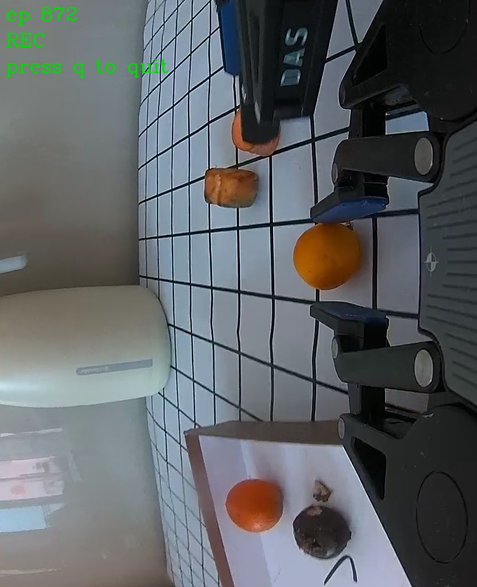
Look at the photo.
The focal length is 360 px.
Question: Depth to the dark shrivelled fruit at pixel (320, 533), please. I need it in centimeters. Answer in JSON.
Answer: {"answer_cm": 17.6}

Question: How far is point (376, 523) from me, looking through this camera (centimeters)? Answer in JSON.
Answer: {"answer_cm": 16.7}

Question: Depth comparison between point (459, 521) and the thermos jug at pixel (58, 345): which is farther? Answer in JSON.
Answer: {"answer": "thermos jug at pixel (58, 345)"}

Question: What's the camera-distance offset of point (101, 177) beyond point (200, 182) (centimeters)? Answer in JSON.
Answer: {"answer_cm": 12.8}

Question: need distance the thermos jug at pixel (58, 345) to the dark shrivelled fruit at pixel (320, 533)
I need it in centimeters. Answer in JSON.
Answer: {"answer_cm": 28.0}

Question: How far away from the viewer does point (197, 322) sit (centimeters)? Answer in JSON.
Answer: {"answer_cm": 33.0}

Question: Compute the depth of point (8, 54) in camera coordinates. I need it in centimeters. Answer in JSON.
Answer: {"answer_cm": 33.7}

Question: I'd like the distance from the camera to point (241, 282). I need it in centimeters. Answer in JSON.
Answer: {"answer_cm": 26.8}

